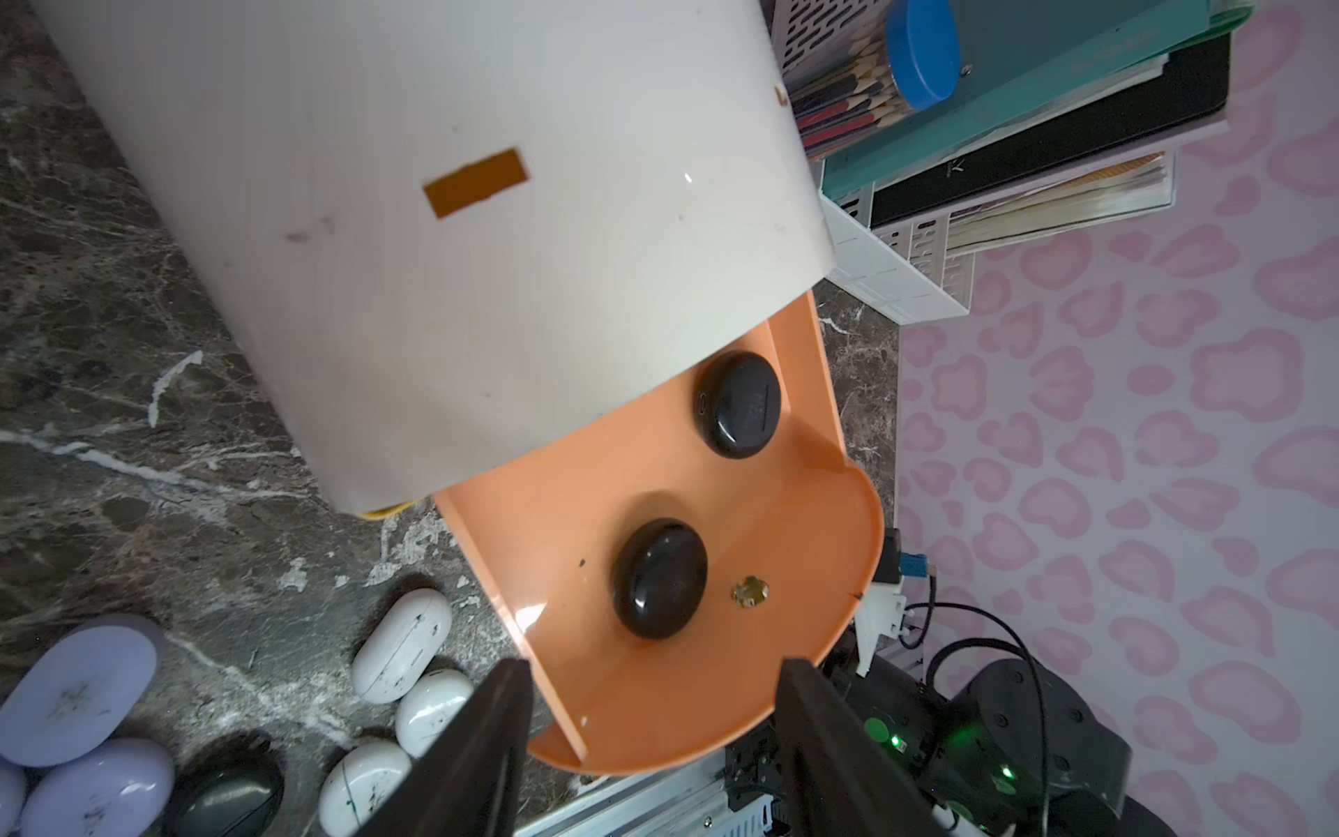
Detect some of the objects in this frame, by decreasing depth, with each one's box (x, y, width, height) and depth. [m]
white plastic basket: [828, 186, 147, 139], 0.520 m
colored pencil: [792, 64, 99, 54], 0.319 m
colored pencil: [797, 83, 94, 49], 0.315 m
white oval case: [395, 670, 78, 88], 0.302 m
black folder: [870, 35, 360, 193], 0.299 m
teal folder: [823, 0, 387, 199], 0.296 m
white oval case: [350, 589, 102, 114], 0.290 m
white oval case: [318, 741, 93, 96], 0.280 m
orange plastic tray: [434, 294, 450, 480], 0.237 m
black oval case: [695, 352, 86, 107], 0.215 m
white cylindrical container: [35, 0, 798, 512], 0.105 m

